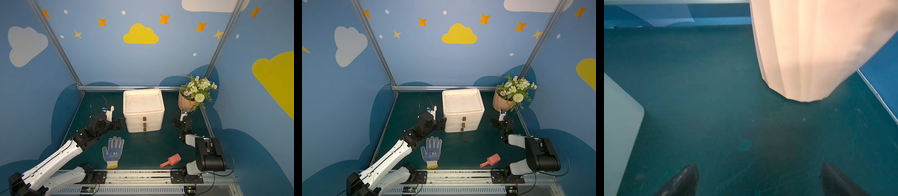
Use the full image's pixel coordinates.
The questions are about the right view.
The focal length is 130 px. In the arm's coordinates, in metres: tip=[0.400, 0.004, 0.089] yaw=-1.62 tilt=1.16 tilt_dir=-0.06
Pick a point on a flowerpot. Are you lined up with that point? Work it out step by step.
Flowerpot: pixel (810, 47)
Going straight down, the gripper lands at: (755, 192)
Offset right in the image ≈ 0.051 m
Offset up in the image ≈ 0.103 m
Image right, in the arm's axes = (cos(yaw), sin(yaw)) = (cos(-1.62), sin(-1.62)) = (-0.049, -0.999)
Image up, in the arm's axes = (-sin(yaw), cos(yaw)) = (0.999, -0.049)
Move = offset right · image right + offset up · image up = 0.051 · (-0.049, -0.999) + 0.103 · (0.999, -0.049) = (0.100, -0.056) m
Goal = tip + move = (0.400, 0.004) + (0.100, -0.056) = (0.500, -0.052) m
Length of the move = √(0.100² + (-0.056)²) = 0.115 m
Lined up (within 0.02 m)? 0.115 ≥ 0.02, so no
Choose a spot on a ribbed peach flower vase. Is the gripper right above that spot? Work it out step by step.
Ribbed peach flower vase: pixel (804, 36)
Going straight down, the gripper lands at: (755, 192)
Offset right in the image ≈ 0.043 m
Offset up in the image ≈ 0.103 m
Image right, in the arm's axes = (cos(yaw), sin(yaw)) = (cos(-1.62), sin(-1.62)) = (-0.049, -0.999)
Image up, in the arm's axes = (-sin(yaw), cos(yaw)) = (0.999, -0.049)
Move = offset right · image right + offset up · image up = 0.043 · (-0.049, -0.999) + 0.103 · (0.999, -0.049) = (0.101, -0.048) m
Goal = tip + move = (0.400, 0.004) + (0.101, -0.048) = (0.501, -0.044) m
Length of the move = √(0.101² + (-0.048)²) = 0.112 m
Lined up (within 0.02 m)? 0.112 ≥ 0.02, so no
